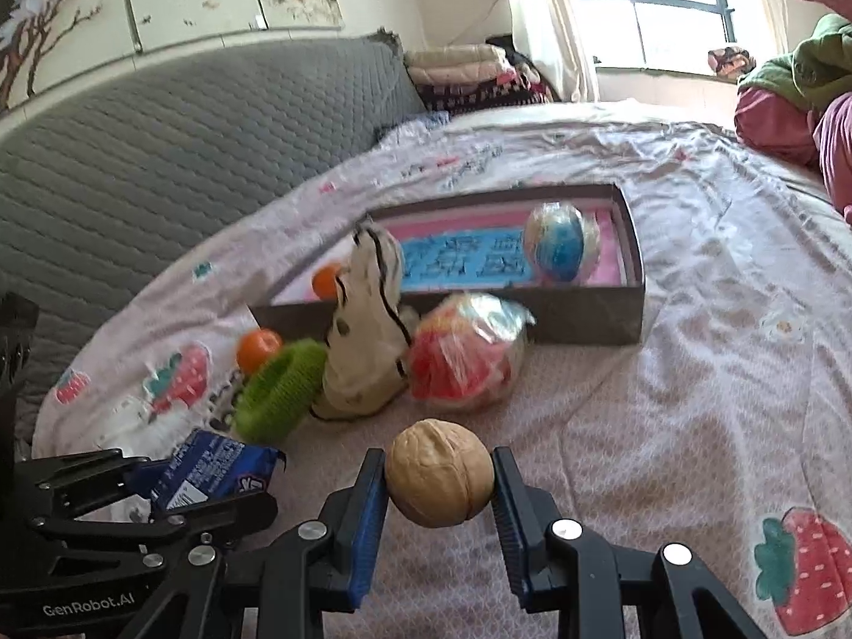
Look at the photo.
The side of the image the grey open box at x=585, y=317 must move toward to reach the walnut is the left.
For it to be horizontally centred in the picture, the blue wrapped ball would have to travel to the left.
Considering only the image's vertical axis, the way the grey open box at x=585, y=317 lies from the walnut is up.
